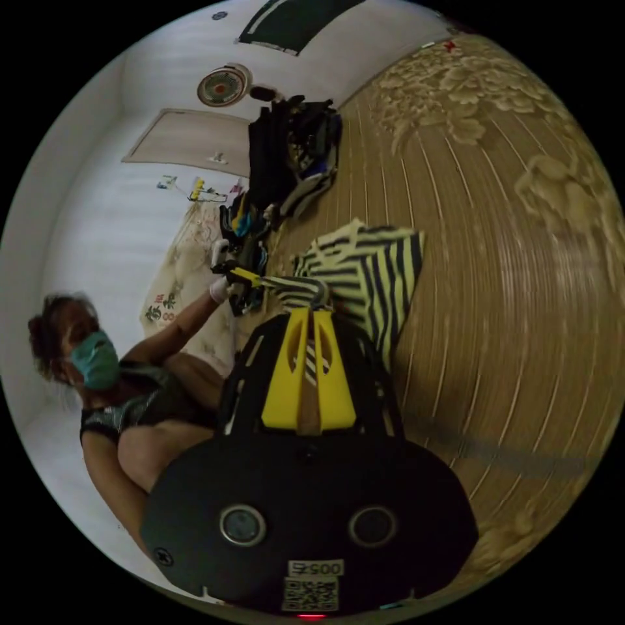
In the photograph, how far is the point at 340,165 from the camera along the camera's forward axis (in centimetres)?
63.5

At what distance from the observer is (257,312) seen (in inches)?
55.21

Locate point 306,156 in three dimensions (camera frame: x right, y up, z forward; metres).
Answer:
(-0.017, 0.639, 0.562)

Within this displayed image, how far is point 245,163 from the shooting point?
2.011 meters

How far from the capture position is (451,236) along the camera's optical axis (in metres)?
0.291

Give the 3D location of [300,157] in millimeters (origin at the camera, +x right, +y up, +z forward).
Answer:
(-43, 644, 569)

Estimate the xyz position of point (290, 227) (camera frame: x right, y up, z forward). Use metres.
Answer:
(-0.124, 0.543, 1.025)

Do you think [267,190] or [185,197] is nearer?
[267,190]

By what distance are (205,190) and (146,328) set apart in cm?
185.4

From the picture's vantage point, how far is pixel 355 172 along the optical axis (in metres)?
0.552

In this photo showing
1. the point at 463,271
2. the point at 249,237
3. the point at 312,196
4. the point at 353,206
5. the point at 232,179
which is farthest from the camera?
the point at 232,179

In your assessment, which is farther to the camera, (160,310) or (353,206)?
(160,310)

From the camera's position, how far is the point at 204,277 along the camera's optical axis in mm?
1827

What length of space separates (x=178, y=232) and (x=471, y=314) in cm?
255.5

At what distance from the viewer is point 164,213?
159.4 centimetres

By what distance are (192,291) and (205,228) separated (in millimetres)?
757

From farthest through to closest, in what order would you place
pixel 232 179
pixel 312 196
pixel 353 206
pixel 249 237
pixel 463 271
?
1. pixel 232 179
2. pixel 249 237
3. pixel 312 196
4. pixel 353 206
5. pixel 463 271

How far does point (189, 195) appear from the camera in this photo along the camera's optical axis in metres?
1.725

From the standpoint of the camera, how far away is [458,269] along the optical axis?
0.283m

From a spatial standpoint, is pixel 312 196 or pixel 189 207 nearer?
pixel 312 196

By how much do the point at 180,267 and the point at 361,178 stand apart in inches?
79.72

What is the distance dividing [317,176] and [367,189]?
26.7 centimetres

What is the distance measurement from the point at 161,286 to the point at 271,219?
1503 millimetres
